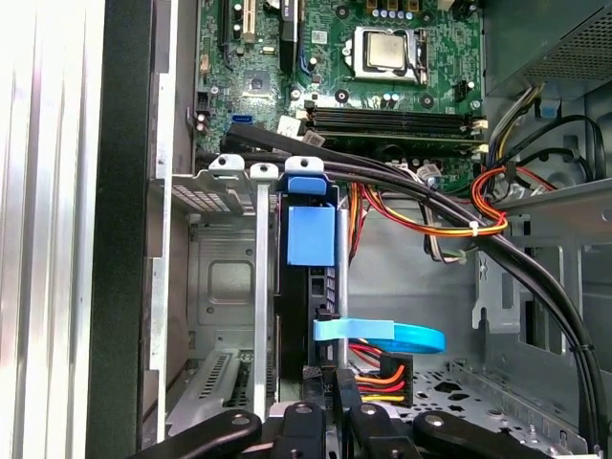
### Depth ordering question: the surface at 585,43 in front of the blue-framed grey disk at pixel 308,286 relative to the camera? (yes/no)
no

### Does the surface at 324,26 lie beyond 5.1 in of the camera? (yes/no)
yes

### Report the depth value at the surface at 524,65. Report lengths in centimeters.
Roughly 29.0 cm from the viewpoint.

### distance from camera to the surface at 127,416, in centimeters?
It's roughly 14.1 cm from the lens.

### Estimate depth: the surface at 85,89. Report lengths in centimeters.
Estimated at 31.7 cm.

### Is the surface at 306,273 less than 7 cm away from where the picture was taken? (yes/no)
no

